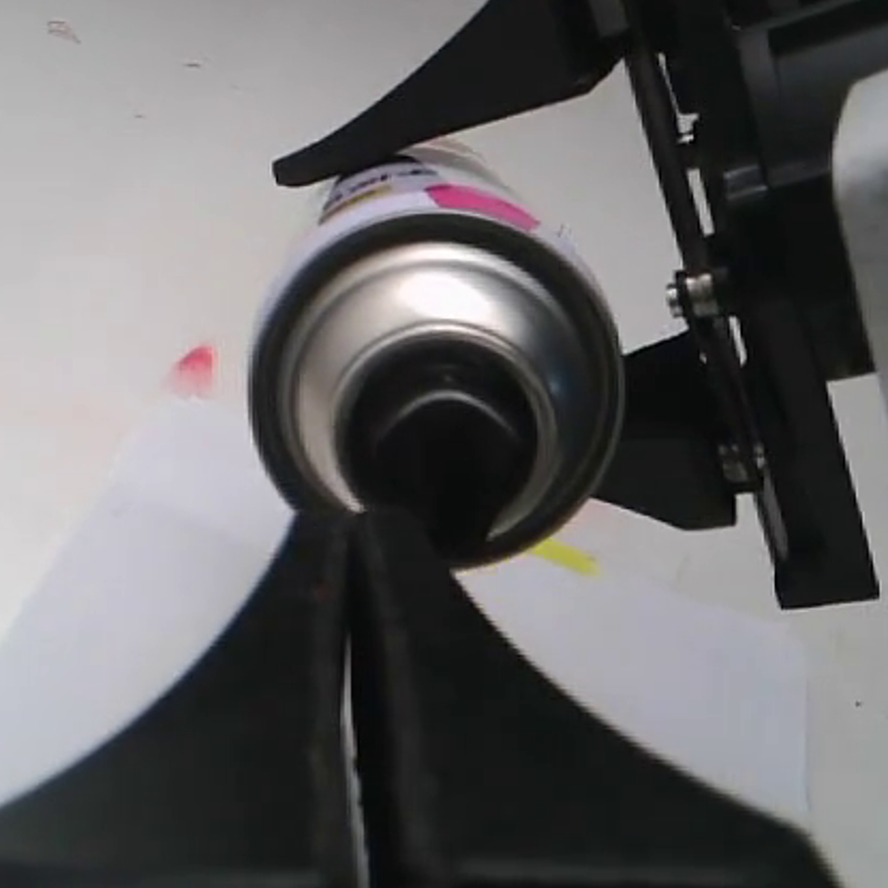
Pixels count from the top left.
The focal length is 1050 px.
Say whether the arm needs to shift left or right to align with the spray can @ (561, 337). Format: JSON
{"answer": "right"}
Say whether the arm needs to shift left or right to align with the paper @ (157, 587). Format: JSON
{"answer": "left"}
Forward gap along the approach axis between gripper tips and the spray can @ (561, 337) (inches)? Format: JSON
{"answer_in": 1.8}
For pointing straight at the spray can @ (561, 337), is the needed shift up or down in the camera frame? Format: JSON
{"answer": "up"}
